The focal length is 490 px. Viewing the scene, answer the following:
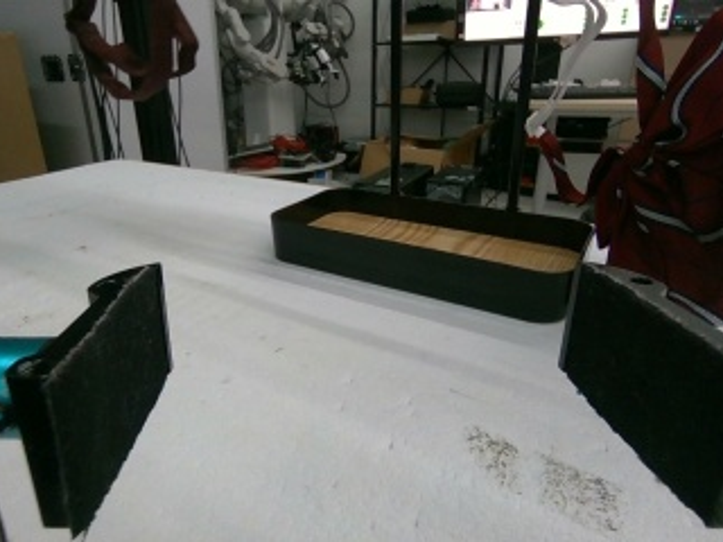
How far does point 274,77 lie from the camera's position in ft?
9.390

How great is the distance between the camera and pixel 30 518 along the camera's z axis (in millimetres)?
148

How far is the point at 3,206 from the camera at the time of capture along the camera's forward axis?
47.4 centimetres

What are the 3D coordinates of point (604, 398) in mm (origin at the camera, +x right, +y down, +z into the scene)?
(40, 21, 86)

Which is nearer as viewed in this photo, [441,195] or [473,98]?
[441,195]

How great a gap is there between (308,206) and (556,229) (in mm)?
178

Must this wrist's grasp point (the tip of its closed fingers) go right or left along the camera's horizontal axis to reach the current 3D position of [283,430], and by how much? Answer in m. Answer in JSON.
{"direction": "left", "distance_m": 0.028}

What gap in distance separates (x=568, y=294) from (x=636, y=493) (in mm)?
117

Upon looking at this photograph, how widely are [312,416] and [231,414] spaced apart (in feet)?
0.109

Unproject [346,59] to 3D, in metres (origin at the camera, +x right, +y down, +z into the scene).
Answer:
(-0.104, -1.430, 3.320)

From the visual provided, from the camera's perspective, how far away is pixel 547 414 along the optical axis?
0.664 ft

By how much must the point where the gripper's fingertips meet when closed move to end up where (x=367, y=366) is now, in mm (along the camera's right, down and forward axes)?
(4, 38, 117)

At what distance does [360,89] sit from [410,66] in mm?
363

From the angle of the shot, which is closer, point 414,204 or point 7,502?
point 7,502

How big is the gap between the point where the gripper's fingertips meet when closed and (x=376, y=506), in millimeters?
84

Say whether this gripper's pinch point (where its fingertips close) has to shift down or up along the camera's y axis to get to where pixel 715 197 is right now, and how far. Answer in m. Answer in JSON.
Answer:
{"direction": "up", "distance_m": 0.038}

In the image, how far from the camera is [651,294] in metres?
0.079

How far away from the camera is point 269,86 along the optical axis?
3.016 m

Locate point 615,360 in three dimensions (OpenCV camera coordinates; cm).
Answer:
(4.1, 1.4, 8.4)

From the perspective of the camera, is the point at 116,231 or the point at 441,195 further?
the point at 441,195

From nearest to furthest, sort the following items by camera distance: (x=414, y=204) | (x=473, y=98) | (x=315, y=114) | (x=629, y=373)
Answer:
1. (x=629, y=373)
2. (x=414, y=204)
3. (x=473, y=98)
4. (x=315, y=114)

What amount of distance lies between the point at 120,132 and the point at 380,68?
2161 mm

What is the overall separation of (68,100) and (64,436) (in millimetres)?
2428

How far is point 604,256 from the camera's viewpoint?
0.353 meters

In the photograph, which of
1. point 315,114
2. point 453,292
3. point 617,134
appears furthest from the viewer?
point 315,114

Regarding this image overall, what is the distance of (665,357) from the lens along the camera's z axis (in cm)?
7.3

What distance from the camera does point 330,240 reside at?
1.029ft
